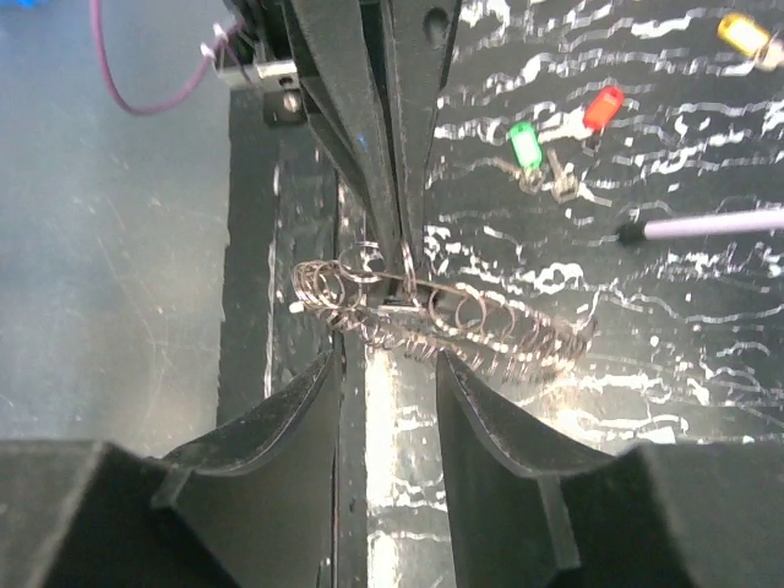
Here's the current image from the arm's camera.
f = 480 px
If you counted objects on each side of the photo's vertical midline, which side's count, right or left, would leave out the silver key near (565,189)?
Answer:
left
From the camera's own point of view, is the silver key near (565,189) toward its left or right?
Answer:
right
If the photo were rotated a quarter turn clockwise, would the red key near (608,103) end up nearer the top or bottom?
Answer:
bottom
